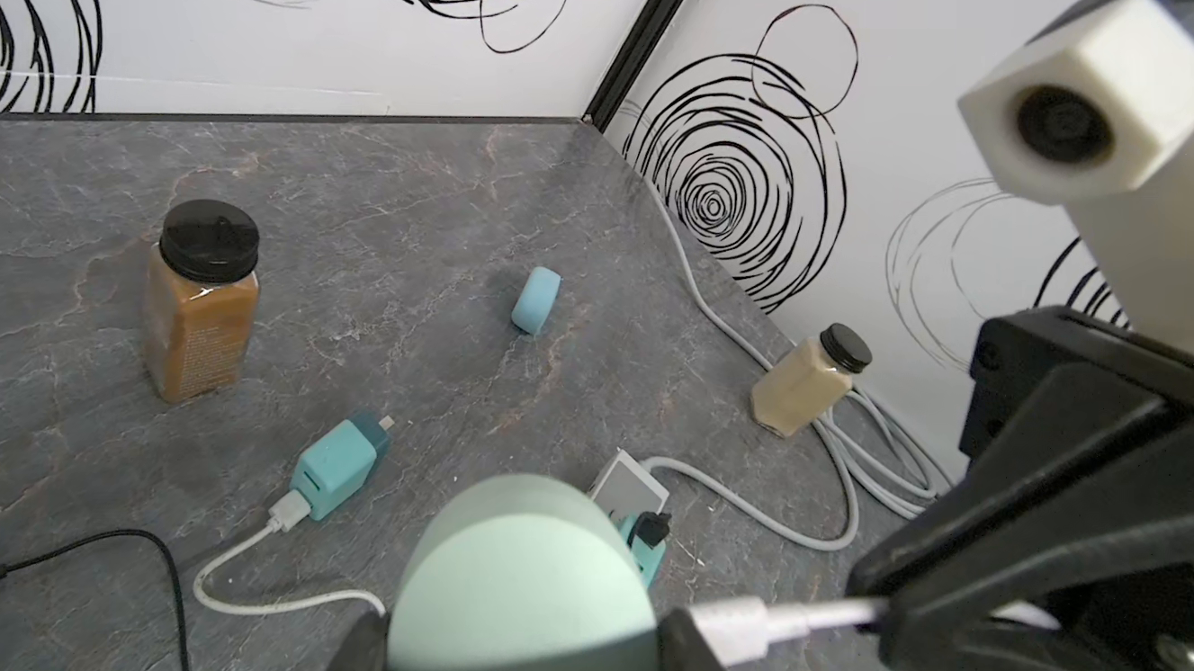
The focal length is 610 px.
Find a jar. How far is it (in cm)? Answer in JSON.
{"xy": [203, 289], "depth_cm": 29.1}
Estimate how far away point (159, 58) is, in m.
0.487
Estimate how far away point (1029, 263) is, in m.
0.585
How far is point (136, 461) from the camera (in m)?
0.311
